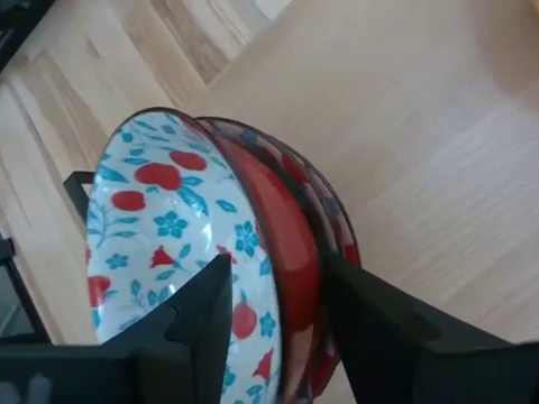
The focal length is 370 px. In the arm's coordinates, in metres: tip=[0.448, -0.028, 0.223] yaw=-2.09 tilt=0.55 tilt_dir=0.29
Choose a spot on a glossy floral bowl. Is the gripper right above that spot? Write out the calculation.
Glossy floral bowl: at (170, 214)
Where the gripper would land: (330, 242)
Gap right in the image ≈ -0.056 m
Gap up in the image ≈ 0.014 m
Image right, in the arm's axes = (cos(yaw), sin(yaw)) = (cos(-2.09), sin(-2.09)) = (-0.496, -0.868)
Image up, in the arm's axes = (-sin(yaw), cos(yaw)) = (0.868, -0.496)
Move = gap right × image right + gap up × image up = -0.056 × (-0.496, -0.868) + 0.014 × (0.868, -0.496) = (0.040, 0.042) m
New position = tip + move = (0.448, -0.028) + (0.040, 0.042) = (0.488, 0.014) m
Length of the move = √(0.040² + 0.042²) = 0.058 m
Lined up (within 0.02 m)? 0.058 ≥ 0.02, so no
